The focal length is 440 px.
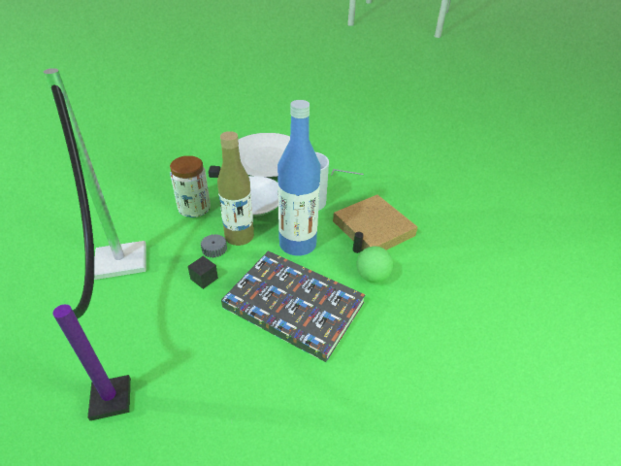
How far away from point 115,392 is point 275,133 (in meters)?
0.763

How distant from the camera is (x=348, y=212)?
931 millimetres

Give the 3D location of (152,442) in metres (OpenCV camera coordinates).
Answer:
(-0.214, 0.283, 0.595)

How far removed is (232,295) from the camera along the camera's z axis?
0.760m

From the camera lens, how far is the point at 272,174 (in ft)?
3.433

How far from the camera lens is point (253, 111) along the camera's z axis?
1.312 m

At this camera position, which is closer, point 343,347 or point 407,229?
point 343,347

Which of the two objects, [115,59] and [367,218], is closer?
[367,218]

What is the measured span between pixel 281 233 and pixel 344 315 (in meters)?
0.210

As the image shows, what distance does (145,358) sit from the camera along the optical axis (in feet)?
2.258

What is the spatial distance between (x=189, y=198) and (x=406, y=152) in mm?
584

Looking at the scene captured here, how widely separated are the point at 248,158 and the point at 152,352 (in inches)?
22.45

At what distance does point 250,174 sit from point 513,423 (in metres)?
0.721

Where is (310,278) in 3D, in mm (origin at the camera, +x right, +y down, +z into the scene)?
(-1, 82, 795)

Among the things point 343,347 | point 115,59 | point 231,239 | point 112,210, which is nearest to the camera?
point 343,347

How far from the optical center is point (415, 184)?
105.8 cm

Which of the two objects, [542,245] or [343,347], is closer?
[343,347]

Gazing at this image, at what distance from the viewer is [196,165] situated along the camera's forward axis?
881mm

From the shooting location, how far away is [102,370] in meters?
0.583

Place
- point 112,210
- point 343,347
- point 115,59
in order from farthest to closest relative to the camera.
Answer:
point 115,59 > point 112,210 > point 343,347

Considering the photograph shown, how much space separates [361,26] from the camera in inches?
76.03

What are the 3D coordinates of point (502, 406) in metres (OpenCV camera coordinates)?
(0.283, 0.256, 0.649)

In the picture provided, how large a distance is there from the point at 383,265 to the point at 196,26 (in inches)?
61.22
